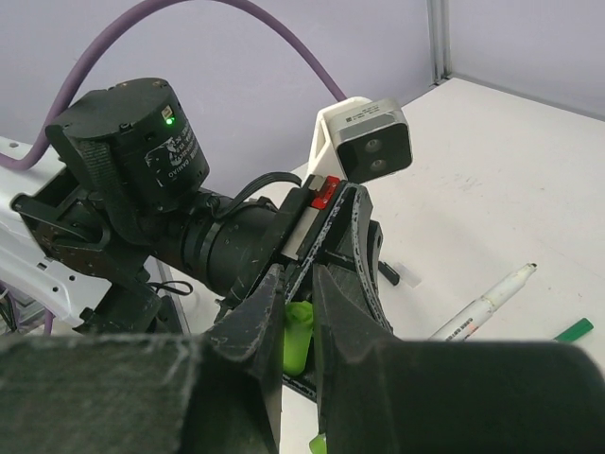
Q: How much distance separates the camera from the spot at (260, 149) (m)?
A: 0.761 m.
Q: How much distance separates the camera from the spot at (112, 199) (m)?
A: 0.196 m.
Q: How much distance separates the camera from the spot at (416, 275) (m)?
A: 0.476 m.
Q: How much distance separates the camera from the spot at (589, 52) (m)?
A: 0.559 m.
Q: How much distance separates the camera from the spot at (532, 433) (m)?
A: 0.029 m.
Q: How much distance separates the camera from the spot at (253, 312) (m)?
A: 0.095 m.
